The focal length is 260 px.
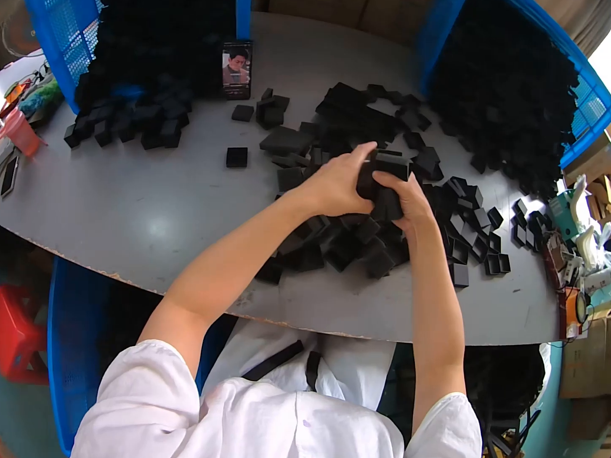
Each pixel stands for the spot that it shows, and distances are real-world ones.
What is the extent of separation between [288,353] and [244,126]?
20.55 inches

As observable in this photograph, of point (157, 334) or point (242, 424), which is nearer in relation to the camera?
point (242, 424)

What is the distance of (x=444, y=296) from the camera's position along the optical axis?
33.3 centimetres

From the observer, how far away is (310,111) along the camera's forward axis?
2.060ft

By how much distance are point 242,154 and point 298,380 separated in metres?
0.47

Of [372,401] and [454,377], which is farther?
[372,401]

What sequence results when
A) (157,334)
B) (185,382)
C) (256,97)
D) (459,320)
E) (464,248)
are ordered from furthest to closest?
(256,97), (464,248), (459,320), (157,334), (185,382)

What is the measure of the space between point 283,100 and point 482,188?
627 millimetres

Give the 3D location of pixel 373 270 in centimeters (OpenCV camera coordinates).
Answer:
(12.6, 7.7, 47.0)

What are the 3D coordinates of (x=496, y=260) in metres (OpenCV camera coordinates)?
(0.505, 0.079, 0.550)

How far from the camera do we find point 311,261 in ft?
1.49

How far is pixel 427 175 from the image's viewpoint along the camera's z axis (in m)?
0.59

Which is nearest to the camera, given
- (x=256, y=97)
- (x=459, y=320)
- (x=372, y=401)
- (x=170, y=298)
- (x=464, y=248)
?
(x=170, y=298)

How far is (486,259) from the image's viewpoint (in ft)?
1.79

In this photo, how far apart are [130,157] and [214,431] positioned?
0.58 m

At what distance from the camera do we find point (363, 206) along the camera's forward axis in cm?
34.6

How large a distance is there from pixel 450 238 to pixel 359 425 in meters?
0.45

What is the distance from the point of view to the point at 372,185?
0.35 metres

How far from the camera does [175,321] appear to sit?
0.25 metres

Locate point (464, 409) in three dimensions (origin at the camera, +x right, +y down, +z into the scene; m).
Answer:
(0.199, 0.220, 0.219)

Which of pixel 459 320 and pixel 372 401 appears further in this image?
pixel 372 401

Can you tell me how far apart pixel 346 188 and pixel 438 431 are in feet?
1.05

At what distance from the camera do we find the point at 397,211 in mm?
351
